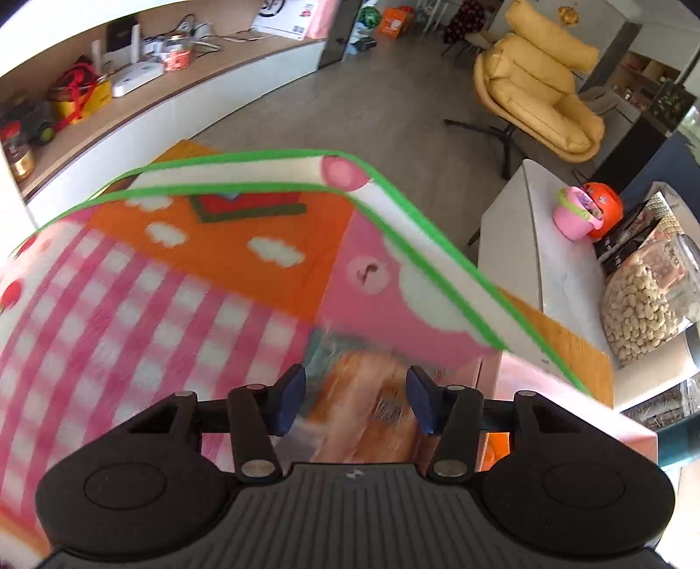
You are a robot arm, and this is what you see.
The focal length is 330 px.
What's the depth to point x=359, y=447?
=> approx. 13.6 centimeters
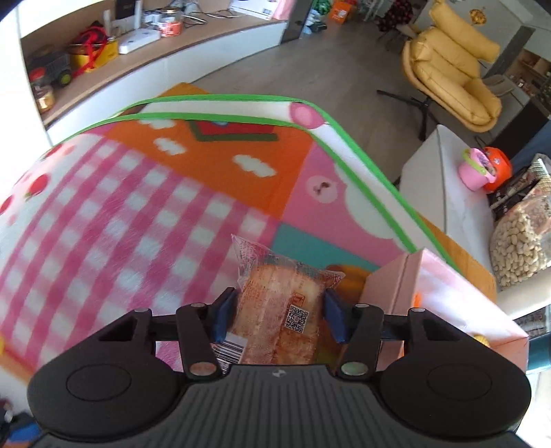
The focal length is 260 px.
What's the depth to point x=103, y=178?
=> approx. 17.5 centimeters
